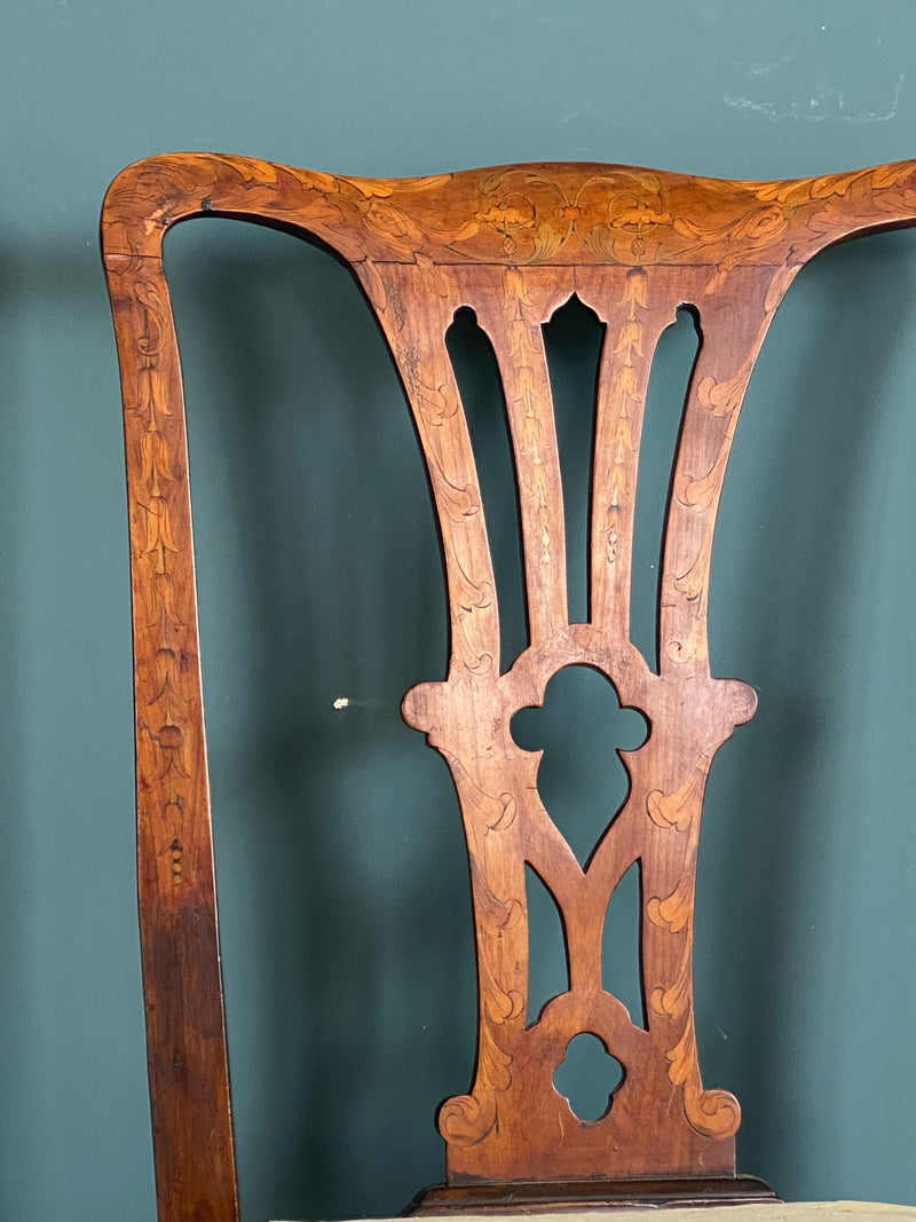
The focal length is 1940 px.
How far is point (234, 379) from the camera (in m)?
0.984
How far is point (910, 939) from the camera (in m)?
1.000
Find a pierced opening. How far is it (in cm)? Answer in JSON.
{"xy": [660, 472], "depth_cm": 99.0}
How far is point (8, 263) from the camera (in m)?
0.976
